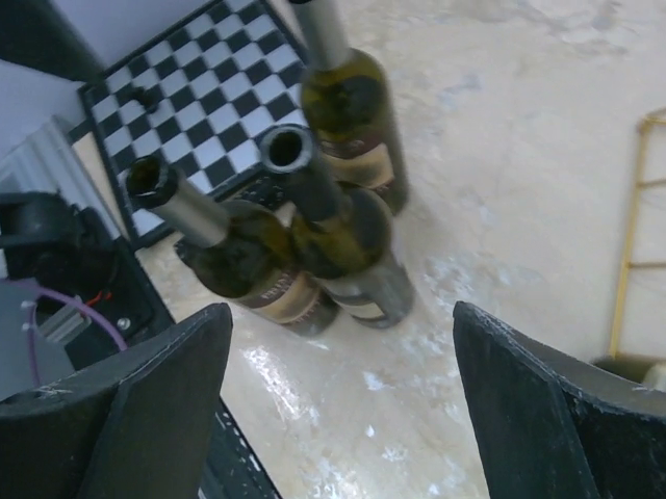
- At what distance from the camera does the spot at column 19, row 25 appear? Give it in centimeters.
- 25.7 cm
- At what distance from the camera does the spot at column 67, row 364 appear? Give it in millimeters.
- 540 mm
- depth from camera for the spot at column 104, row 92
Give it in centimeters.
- 67.1 cm
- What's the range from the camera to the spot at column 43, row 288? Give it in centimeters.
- 49.2 cm
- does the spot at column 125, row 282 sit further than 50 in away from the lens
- no
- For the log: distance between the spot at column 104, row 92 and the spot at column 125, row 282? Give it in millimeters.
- 305 mm
